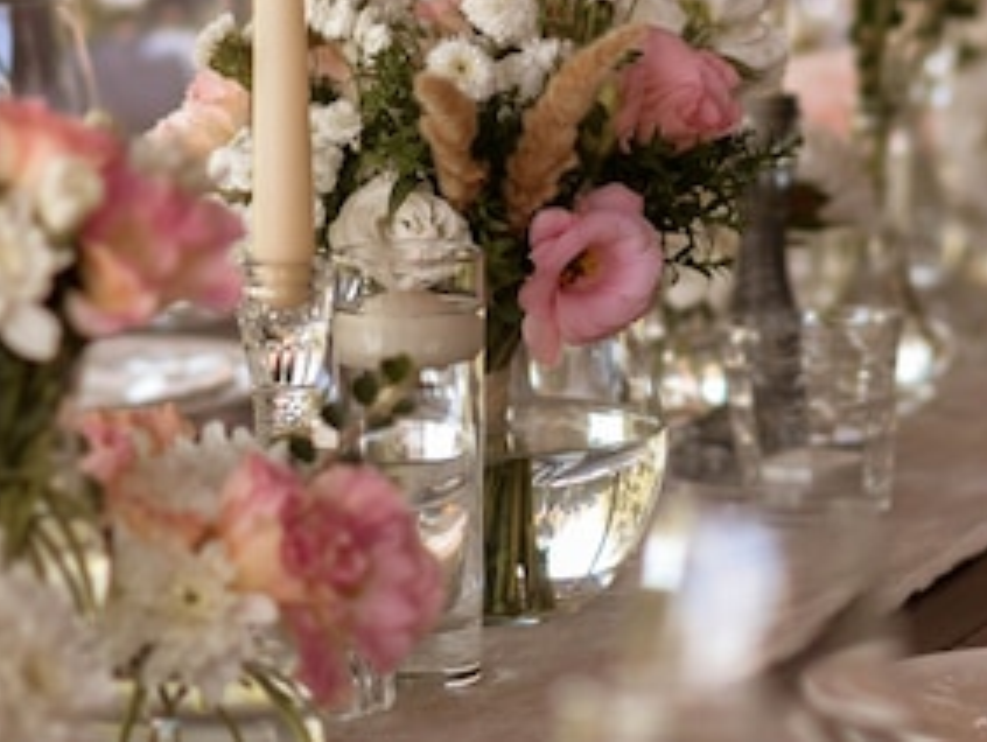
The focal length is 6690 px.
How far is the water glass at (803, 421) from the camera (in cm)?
312.6
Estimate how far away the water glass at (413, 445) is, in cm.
273.4
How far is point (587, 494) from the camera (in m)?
2.883
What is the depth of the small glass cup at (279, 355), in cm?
268.9
